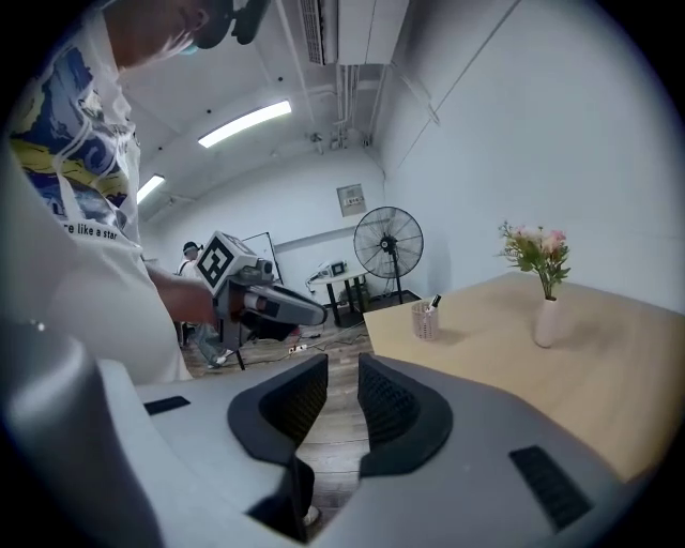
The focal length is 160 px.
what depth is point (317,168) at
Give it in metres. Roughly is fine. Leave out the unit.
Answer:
2.72
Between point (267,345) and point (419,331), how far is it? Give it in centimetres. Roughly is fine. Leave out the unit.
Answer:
223
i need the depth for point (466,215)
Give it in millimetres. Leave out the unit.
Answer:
1111
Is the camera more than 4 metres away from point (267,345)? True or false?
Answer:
false
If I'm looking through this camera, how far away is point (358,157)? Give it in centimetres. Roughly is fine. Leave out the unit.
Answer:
270
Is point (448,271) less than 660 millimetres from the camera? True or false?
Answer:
false
